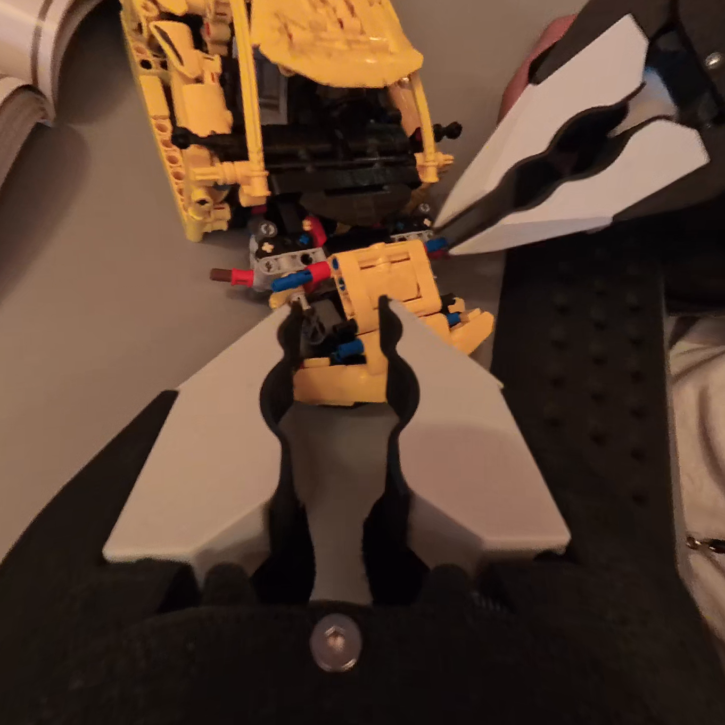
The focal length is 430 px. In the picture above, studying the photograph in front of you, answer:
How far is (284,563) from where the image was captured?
6.32 inches

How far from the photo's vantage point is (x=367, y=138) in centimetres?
16.8

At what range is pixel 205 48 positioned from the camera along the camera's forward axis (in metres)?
0.154

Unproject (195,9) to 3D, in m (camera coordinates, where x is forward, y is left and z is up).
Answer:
(0.148, 0.061, 0.130)

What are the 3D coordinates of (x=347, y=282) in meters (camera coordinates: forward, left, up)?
(0.153, 0.006, 0.030)

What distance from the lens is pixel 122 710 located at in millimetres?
45

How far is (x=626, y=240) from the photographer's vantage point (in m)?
0.267

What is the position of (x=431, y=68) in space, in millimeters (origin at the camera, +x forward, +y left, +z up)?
(276, -45, 196)

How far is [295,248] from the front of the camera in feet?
0.526

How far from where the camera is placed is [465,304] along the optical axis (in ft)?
0.766

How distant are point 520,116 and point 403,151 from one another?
0.047 metres

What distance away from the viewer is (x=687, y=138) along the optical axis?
0.549ft

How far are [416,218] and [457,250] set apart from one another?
0.023 metres

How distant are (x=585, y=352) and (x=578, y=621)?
19.6 cm

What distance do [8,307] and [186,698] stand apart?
5.90 inches

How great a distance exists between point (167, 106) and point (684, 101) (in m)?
0.211

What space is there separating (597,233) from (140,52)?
255mm

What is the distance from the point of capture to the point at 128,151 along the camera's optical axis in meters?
0.173
